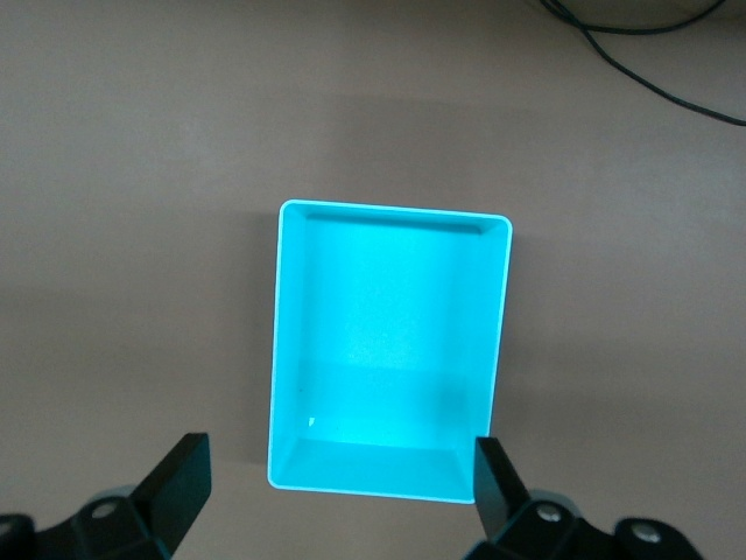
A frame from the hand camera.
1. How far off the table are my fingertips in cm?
The tips are 41.9 cm up.
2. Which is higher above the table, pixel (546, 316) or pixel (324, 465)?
Pixel (324, 465) is higher.
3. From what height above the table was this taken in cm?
The camera is at 57.4 cm.
